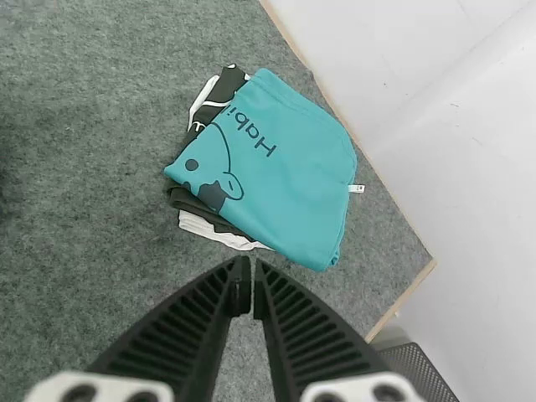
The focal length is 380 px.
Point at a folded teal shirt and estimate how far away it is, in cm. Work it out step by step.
Location: (276, 167)
Edge pixels: (213, 120), (344, 214)
Span in the image = √((344 - 213)² + (214 - 120)²) = 161 px
Real span ≈ 13.9 cm
Distance = focal length × real span / span in the image = 380 × 13.9 / 161 = 32.8 cm
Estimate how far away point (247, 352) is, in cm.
29.8
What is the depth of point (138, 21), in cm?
38.4
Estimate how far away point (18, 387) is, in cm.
21.2
